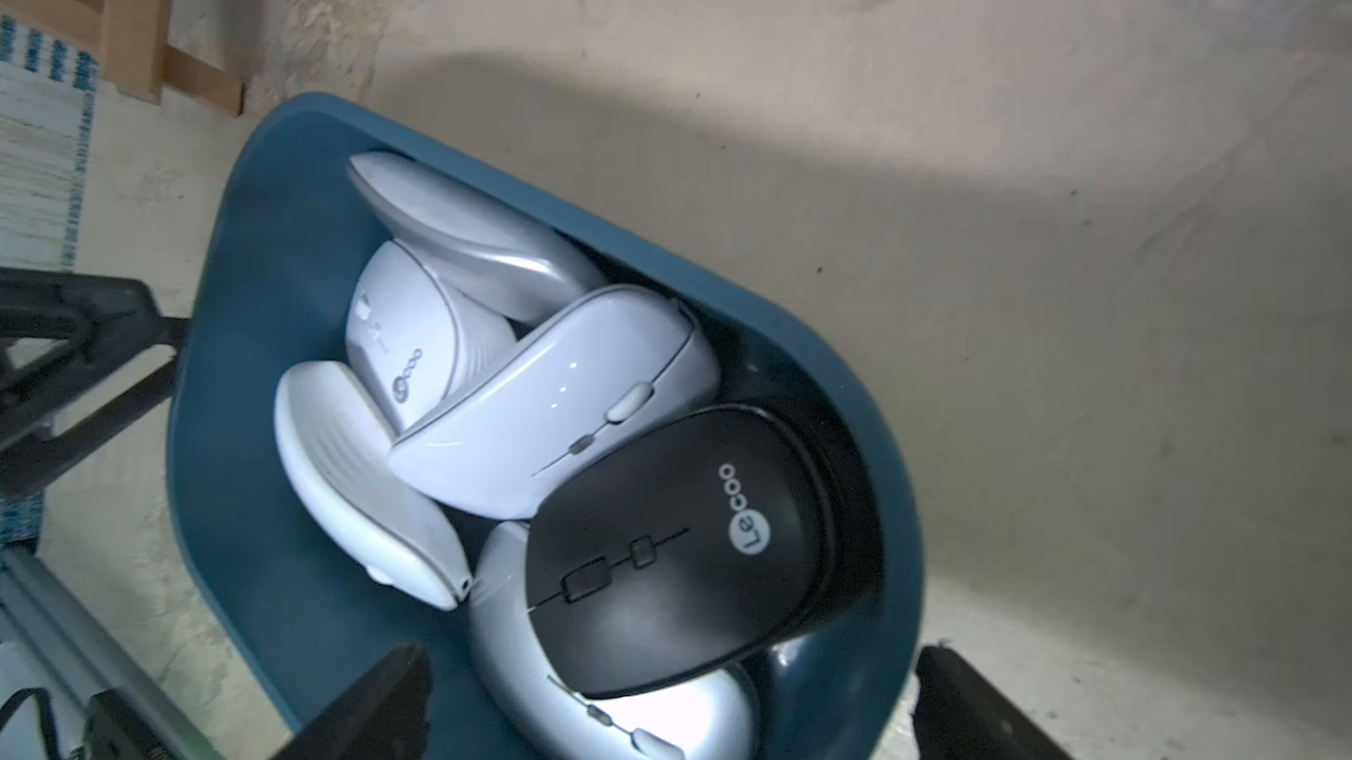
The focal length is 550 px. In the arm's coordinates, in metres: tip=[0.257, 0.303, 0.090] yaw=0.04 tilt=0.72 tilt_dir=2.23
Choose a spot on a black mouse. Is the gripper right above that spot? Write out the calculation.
Black mouse: at (685, 547)
Spot straight below the gripper: (737, 628)
Offset right in the picture ≈ -0.012 m
Offset up in the picture ≈ 0.016 m
Picture right, in the arm's axes = (cos(yaw), sin(yaw)) = (cos(0.04), sin(0.04)) = (0.999, 0.040)
Picture up, in the arm's axes = (-sin(yaw), cos(yaw)) = (-0.040, 0.999)
Move = offset right × picture right + offset up × picture up = -0.012 × (0.999, 0.040) + 0.016 × (-0.040, 0.999) = (-0.013, 0.016) m
New position = tip + move = (0.257, 0.303) + (-0.013, 0.016) = (0.244, 0.319) m
Length of the move = √((-0.013)² + 0.016²) = 0.021 m
Lined up (within 0.02 m)? 0.021 ≥ 0.02, so no
